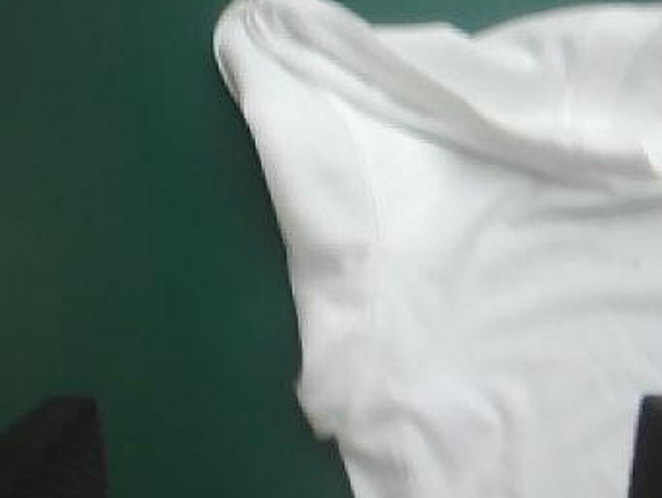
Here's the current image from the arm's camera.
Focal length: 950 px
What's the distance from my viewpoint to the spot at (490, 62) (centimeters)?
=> 43.2 cm
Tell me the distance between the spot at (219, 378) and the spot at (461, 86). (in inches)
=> 6.6 in
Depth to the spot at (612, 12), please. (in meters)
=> 0.435 m
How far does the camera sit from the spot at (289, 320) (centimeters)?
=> 40.5 cm
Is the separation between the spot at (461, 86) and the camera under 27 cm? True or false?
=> False
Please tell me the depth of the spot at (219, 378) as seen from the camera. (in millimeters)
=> 401 mm
